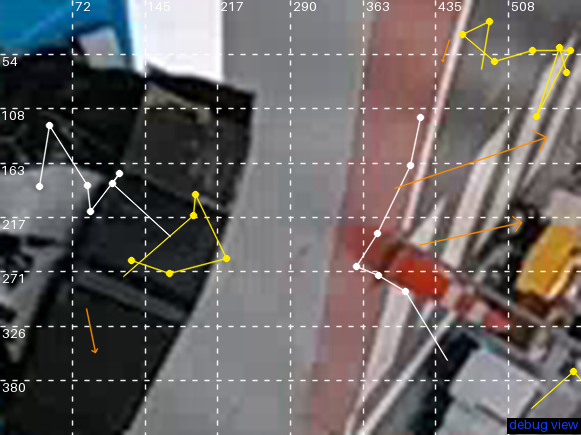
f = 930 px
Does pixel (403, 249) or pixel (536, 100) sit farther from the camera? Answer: I'd go with pixel (536, 100).
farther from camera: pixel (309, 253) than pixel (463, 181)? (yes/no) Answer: no
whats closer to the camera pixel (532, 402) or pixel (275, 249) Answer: Pixel (275, 249), by the look of it.
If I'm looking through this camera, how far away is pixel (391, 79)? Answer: Around 372 cm.
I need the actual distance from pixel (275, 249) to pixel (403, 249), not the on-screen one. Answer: That's roughly 165 cm.
